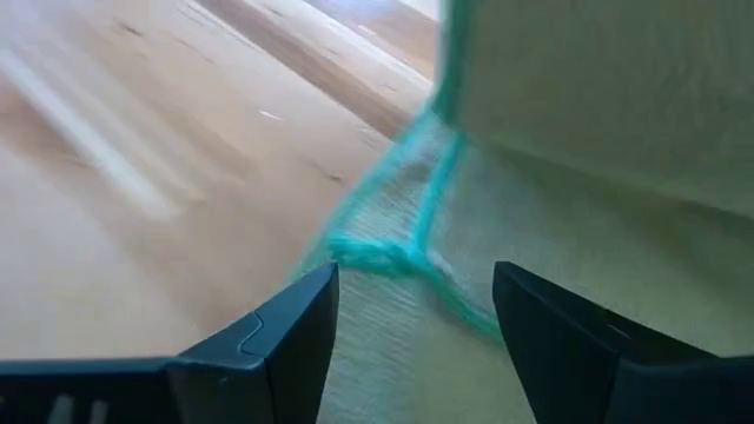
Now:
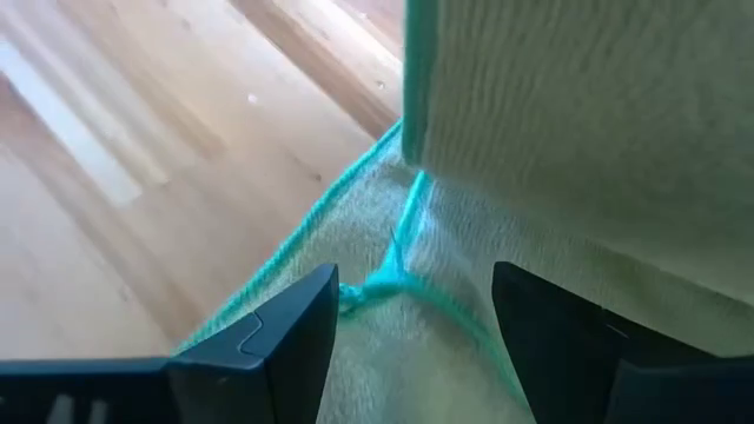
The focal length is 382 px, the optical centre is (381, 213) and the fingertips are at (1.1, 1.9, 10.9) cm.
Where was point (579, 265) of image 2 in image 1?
[621, 225]
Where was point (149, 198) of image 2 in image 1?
[186, 215]
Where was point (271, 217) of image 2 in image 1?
[298, 220]
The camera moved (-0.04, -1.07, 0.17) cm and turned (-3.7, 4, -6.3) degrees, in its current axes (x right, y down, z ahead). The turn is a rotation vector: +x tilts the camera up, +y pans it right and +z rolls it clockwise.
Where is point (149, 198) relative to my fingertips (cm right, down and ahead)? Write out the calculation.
Match in image 1: (186, 215)
Lens distortion: small
Corrected for the turn = (186, 215) rotated by (3.7, -4, 6.3) degrees = (153, 166)
Disparity in y = 166 - 198 = -32 px
Pixels from centre = 166 - 213 = -47 px
Depth = (focal length * move down - pixels from centre * move ahead) / disparity = (382 * (-1.07) - (-47) * 0.17) / (-32) = (-408.74 - (-7.99)) / (-32) = -400.75 / (-32) = 12.5 cm
Right of the camera = (x - centre x) * depth / focal length = (149 - 381) * 12.5 / 382 = -7.6 cm
Down from the camera = (y - centre y) * depth / focal length = (198 - 213) * 12.5 / 382 = -0.5 cm
Offset = (right, down, depth) - fingertips = (-7.6, -0.5, 12.5) - (1.1, 1.9, 10.9) = (-8.7, -2.4, 1.6) cm
Between the fingers? no
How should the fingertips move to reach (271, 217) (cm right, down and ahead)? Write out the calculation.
Match in image 1: (298, 220)
Lens distortion: small
Corrected for the turn = (298, 220) rotated by (3.7, -4, 6.3) degrees = (271, 184)
Disparity in y = 184 - 217 = -33 px
Pixels from centre = 184 - 213 = -29 px
Depth = (focal length * move down - pixels from centre * move ahead) / disparity = (382 * (-1.07) - (-29) * 0.17) / (-33) = (-408.74 - (-4.93)) / (-33) = -403.81 / (-33) = 12.2 cm
Right of the camera = (x - centre x) * depth / focal length = (271 - 381) * 12.2 / 382 = -3.5 cm
Down from the camera = (y - centre y) * depth / focal length = (217 - 213) * 12.2 / 382 = 0.1 cm
Offset = (right, down, depth) - fingertips = (-3.5, 0.1, 12.2) - (1.1, 1.9, 10.9) = (-4.6, -1.8, 1.3) cm
Between the fingers? no
